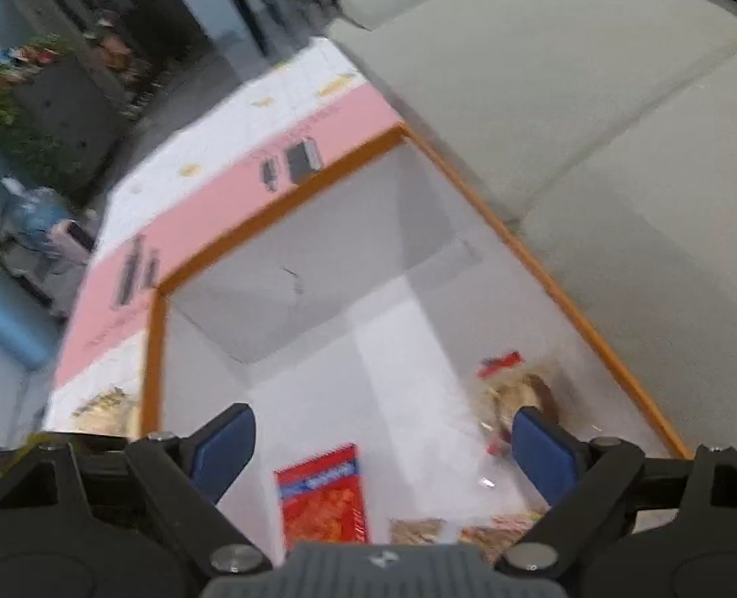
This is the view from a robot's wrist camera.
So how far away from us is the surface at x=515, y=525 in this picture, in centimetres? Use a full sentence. Along the camera's viewing axis, the surface at x=515, y=525 is 20.7 cm out.
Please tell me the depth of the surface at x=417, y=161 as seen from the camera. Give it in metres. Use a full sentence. The z-distance from the camera to the surface at x=417, y=161 is 0.327 m.
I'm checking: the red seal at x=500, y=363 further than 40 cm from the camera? no
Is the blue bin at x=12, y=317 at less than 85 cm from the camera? no
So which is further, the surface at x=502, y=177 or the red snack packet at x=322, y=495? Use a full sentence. Depth comparison of the surface at x=502, y=177 and the red snack packet at x=322, y=495: the farther is the surface at x=502, y=177.
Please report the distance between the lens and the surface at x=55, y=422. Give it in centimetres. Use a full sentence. The camera is separated from the surface at x=55, y=422 by 53.2 cm.
